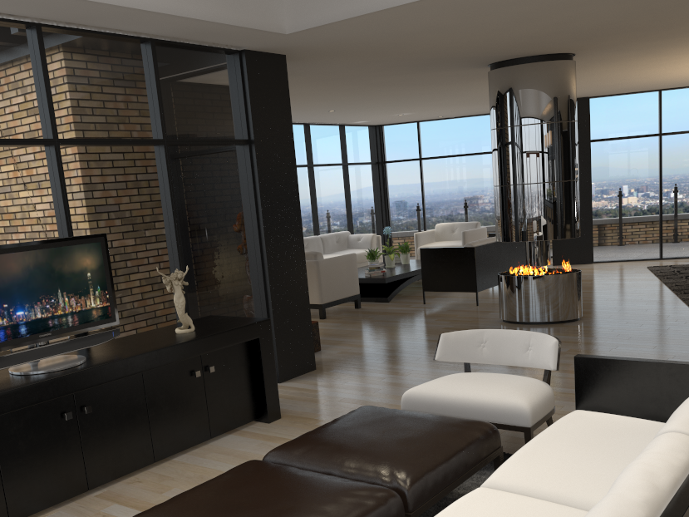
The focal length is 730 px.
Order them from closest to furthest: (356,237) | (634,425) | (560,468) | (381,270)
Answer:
1. (560,468)
2. (634,425)
3. (381,270)
4. (356,237)

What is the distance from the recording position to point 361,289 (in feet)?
34.7

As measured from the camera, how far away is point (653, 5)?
5.57m

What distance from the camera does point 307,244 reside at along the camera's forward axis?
12249mm

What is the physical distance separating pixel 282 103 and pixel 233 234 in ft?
4.01

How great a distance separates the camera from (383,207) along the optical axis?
14454 mm

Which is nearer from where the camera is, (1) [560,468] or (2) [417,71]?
(1) [560,468]

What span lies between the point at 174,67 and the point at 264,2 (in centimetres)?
81

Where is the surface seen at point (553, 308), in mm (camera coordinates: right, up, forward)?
(2212, -530, 7678)

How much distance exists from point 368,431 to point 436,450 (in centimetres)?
38

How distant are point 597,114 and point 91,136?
371 inches

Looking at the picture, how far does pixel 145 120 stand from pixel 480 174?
9.55m

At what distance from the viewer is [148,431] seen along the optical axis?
4436 mm

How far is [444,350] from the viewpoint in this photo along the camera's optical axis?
4.45 metres

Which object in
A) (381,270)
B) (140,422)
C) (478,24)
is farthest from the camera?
(381,270)

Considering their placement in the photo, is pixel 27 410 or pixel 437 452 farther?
pixel 27 410

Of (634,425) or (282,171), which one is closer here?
(634,425)

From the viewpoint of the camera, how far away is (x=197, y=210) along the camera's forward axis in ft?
18.7

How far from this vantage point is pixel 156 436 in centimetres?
448

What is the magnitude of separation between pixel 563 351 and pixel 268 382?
2857 millimetres

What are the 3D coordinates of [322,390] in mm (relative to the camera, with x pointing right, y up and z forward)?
(-176, -1072, 5909)

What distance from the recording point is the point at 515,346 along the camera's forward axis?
14.2ft

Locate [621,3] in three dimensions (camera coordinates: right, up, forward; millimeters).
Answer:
(1997, 1829, 5428)
